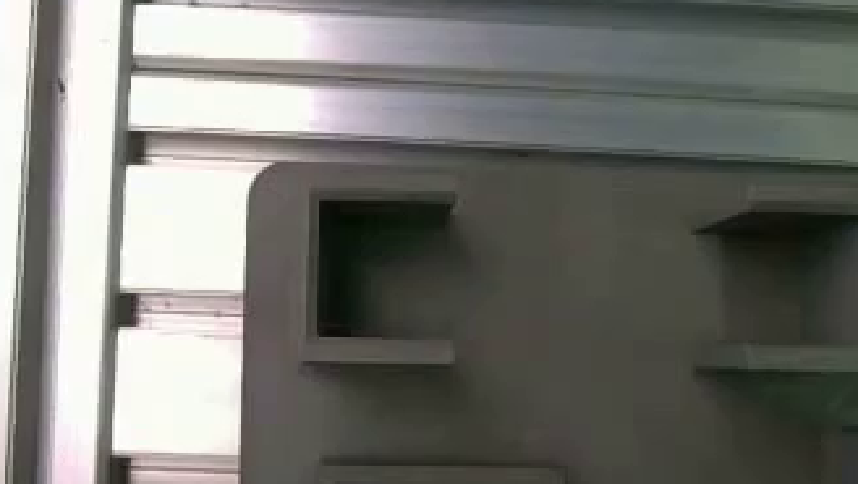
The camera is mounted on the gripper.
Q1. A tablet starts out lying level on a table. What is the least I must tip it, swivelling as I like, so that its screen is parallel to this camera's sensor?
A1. 8 deg

